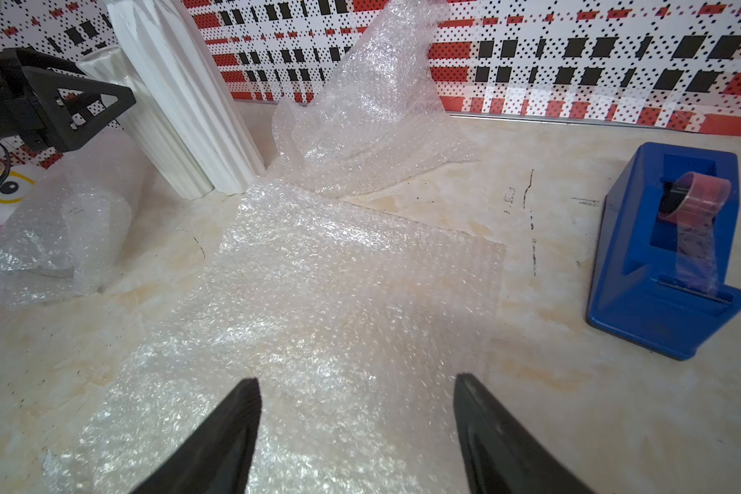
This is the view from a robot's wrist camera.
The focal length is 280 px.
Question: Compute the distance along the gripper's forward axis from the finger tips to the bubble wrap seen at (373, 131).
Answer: 39.0 centimetres.

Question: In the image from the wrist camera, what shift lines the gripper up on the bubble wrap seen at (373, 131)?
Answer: Right 2.7 centimetres and up 4.1 centimetres.

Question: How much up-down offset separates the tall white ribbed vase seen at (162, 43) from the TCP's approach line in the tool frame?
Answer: Up 13.1 centimetres.

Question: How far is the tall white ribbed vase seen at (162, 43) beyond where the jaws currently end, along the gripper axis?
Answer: 26.6 centimetres.

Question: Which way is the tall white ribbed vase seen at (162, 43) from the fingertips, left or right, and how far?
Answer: Left 19.5 centimetres.

